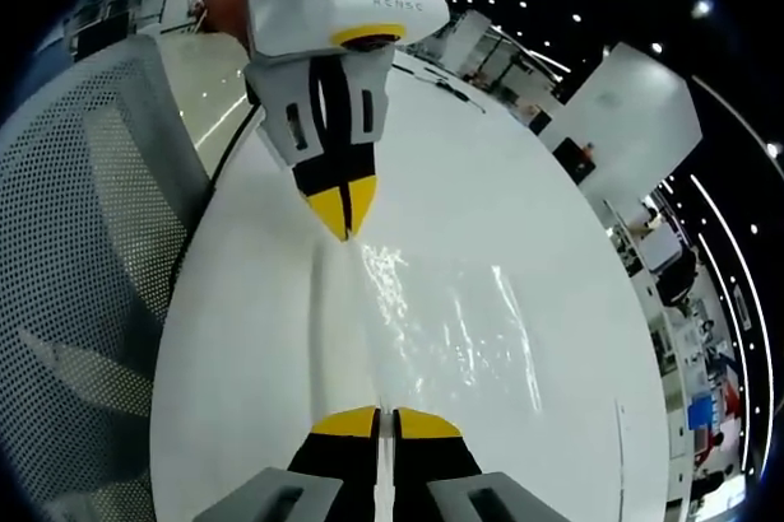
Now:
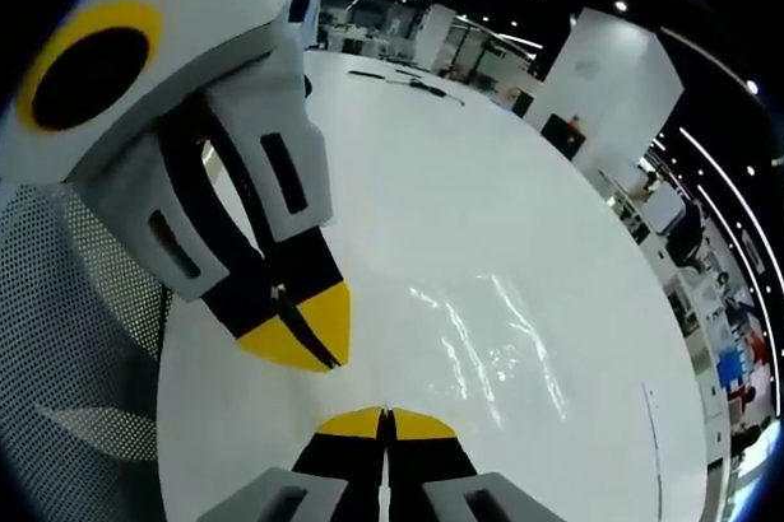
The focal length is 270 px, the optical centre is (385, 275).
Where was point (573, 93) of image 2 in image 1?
[591, 121]
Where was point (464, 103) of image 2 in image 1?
[485, 111]
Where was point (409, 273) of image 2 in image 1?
[419, 252]
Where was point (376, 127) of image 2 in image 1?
[401, 118]
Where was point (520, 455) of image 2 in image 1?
[499, 438]
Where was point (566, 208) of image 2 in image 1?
[566, 227]
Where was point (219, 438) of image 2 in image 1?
[220, 378]
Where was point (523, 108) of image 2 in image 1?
[539, 127]
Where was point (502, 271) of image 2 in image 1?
[501, 269]
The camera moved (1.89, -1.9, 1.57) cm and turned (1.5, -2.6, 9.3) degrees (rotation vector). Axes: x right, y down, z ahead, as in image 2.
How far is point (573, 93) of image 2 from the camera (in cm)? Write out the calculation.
Match in image 1: (591, 121)
Lens distortion: too large to triangulate
Estimated depth ≈ 156.6 cm
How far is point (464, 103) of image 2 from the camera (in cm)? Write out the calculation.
Match in image 1: (485, 111)
Lens distortion: too large to triangulate
Estimated depth ≈ 82.6 cm
